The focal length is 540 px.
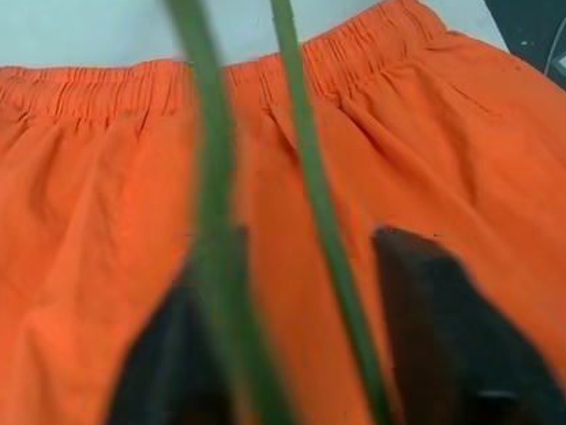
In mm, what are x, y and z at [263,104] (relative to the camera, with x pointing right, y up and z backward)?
(-8, 44, -220)

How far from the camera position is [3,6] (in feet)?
0.886

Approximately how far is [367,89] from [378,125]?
20 mm

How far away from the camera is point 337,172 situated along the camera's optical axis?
0.661 feet

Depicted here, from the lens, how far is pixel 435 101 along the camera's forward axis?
21.4 cm

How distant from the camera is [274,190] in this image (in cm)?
19.9

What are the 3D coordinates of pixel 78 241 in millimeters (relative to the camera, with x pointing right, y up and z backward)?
(-71, -10, -182)

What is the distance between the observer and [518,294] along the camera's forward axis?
18.1cm

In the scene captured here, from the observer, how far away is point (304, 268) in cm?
18.7

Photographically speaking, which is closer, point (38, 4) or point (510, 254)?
point (510, 254)

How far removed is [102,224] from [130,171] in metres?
0.023

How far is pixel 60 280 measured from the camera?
17.5 cm

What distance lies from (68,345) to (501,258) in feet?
0.482

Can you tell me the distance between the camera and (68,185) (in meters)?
0.198

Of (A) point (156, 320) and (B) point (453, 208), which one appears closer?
(A) point (156, 320)

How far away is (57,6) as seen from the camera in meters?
0.270

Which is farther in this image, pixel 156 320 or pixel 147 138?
pixel 147 138

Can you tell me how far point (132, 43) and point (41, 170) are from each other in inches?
3.55

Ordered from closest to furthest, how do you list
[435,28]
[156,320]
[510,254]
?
[156,320], [510,254], [435,28]

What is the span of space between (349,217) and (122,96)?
0.107 meters

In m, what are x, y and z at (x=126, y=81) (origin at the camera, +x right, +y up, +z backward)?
(-0.066, 0.055, -0.222)

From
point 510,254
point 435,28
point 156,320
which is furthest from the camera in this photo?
point 435,28

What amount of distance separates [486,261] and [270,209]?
0.076 m
